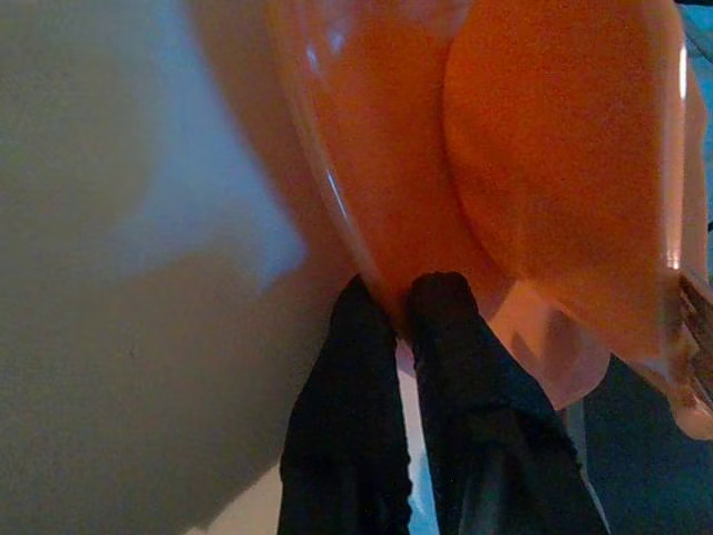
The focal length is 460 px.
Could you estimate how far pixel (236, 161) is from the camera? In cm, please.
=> 8.0 centimeters from the camera.
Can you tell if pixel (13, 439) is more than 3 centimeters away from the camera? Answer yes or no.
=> Yes.
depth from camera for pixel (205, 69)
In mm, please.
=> I'd say 76 millimeters.
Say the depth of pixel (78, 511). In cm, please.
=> 6.6 centimeters or so.
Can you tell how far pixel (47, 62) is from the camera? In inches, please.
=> Somewhere near 2.5 inches.
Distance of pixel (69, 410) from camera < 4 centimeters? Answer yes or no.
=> No.
